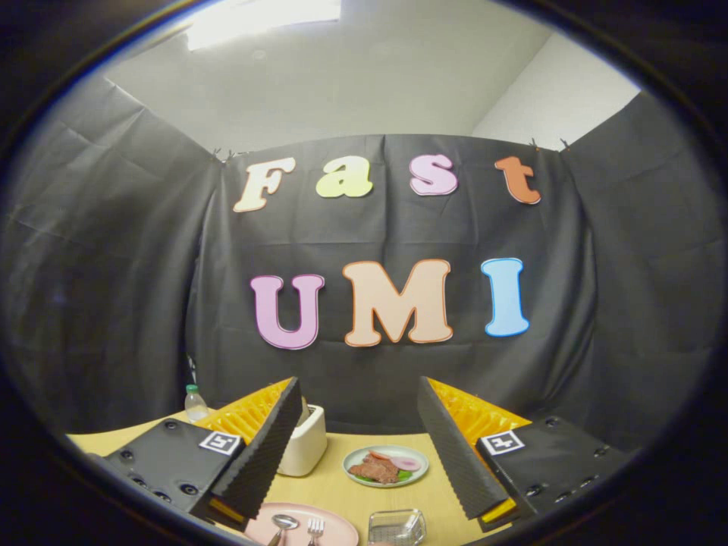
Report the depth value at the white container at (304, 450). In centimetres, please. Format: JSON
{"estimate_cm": 37.6}

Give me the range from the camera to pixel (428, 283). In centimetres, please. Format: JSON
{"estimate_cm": 80.7}

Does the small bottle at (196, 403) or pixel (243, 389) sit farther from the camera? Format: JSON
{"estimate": "pixel (243, 389)"}

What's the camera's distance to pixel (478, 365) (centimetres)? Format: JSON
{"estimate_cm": 71.2}

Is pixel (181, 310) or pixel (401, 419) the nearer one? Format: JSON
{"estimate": "pixel (401, 419)"}

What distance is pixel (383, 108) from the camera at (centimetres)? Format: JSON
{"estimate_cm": 123.0}

